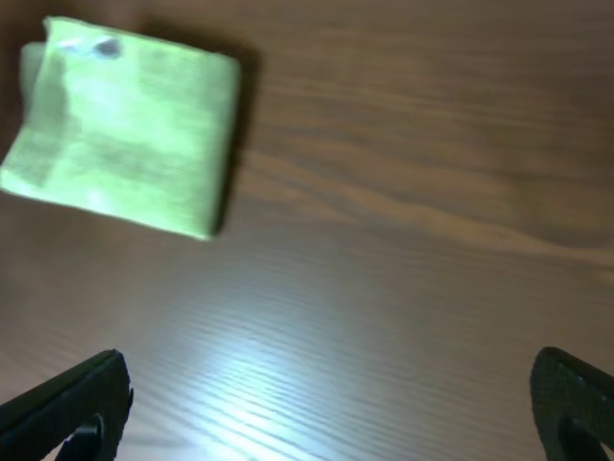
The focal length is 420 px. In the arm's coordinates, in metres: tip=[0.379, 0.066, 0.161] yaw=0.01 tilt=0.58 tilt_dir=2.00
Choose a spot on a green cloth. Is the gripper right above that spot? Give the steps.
Green cloth: at (118, 153)
Where the gripper would land: (395, 309)
Offset right in the image ≈ -0.180 m
Offset up in the image ≈ 0.101 m
Image right, in the arm's axes = (cos(yaw), sin(yaw)) = (cos(0.01), sin(0.01)) = (1.000, 0.010)
Image up, in the arm's axes = (-sin(yaw), cos(yaw)) = (-0.010, 1.000)
Move = offset right × image right + offset up × image up = -0.180 × (1.000, 0.010) + 0.101 × (-0.010, 1.000) = (-0.181, 0.099) m
Goal = tip + move = (0.379, 0.066) + (-0.181, 0.099) = (0.198, 0.165) m
Length of the move = √((-0.181)² + 0.099²) = 0.206 m
Lined up (within 0.02 m)? 0.206 ≥ 0.02, so no
